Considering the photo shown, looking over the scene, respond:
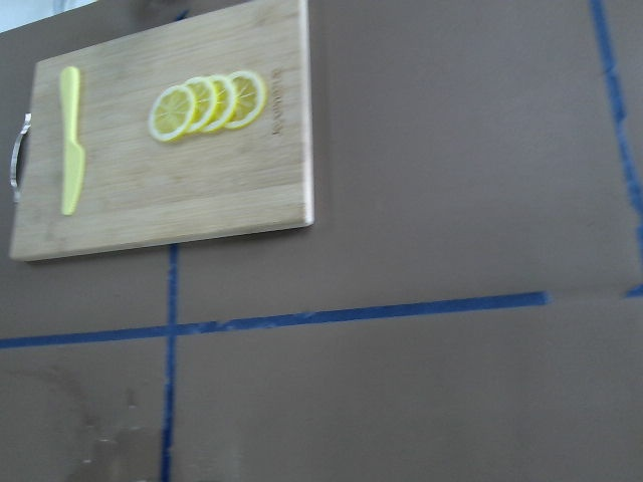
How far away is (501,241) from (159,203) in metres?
0.314

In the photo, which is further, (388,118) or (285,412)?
(388,118)

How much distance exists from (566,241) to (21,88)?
2.044 ft

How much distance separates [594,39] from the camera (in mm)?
385

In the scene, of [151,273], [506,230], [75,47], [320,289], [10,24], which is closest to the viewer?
[506,230]

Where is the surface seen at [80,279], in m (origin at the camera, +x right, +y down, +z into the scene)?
(-0.249, 0.041, 0.478)

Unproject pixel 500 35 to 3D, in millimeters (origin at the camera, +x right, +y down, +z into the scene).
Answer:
(157, -180, 408)

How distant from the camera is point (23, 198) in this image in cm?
50.3

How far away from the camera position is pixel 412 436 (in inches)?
14.05

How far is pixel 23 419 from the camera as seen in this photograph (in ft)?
1.507

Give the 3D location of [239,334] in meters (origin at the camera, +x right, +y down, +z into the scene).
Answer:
(-0.074, 0.085, 0.415)

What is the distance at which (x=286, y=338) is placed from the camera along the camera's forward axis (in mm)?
402

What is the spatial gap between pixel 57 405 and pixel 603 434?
473 millimetres

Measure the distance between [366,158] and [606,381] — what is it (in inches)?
10.02

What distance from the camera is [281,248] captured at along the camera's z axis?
42.2 centimetres

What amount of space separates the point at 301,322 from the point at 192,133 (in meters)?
0.213

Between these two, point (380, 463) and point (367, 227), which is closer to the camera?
point (380, 463)

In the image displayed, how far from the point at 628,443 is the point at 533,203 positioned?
0.182m

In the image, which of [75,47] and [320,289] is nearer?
[320,289]

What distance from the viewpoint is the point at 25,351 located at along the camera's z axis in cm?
47.7

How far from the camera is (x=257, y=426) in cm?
39.2

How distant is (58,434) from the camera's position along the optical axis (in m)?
0.444

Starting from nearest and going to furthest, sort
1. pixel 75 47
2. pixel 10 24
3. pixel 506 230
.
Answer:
pixel 506 230 → pixel 75 47 → pixel 10 24
